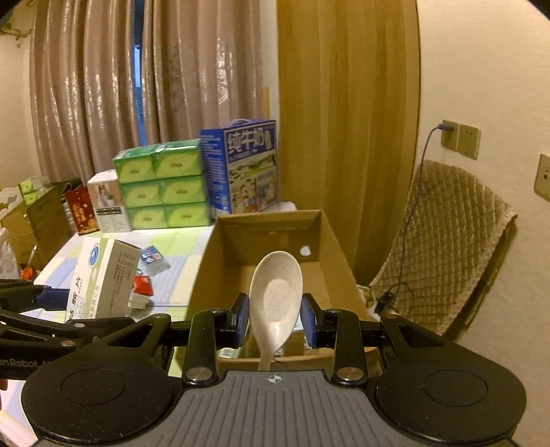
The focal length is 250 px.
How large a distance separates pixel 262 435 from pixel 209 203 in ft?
2.31

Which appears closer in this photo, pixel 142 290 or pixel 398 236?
pixel 142 290

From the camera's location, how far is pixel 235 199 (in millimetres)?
687

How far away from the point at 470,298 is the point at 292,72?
0.81 metres

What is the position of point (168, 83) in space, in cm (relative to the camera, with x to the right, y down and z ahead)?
(-64.2, -94.8, 128.1)

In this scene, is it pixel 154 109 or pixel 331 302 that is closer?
pixel 331 302

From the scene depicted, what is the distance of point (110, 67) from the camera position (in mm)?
1122

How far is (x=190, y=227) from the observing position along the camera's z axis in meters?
0.73

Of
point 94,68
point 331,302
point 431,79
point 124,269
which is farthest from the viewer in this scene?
point 94,68

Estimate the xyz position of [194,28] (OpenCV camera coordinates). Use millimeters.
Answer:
(-473, -1250, 1105)

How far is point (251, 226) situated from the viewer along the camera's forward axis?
0.51 m

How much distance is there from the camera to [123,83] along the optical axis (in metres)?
1.19

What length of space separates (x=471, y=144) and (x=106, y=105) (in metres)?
1.88

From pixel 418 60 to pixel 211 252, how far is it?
891mm

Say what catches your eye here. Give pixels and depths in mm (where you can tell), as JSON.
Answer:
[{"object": "quilted chair", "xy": [443, 247], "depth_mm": 614}, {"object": "medicine box", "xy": [102, 279], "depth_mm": 146}, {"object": "cardboard box", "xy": [330, 247]}, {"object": "speckled cream spoon", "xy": [275, 296], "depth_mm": 141}]

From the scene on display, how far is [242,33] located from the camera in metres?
1.17

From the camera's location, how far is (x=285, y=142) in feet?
2.47

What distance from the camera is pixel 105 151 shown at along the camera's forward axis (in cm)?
139.1
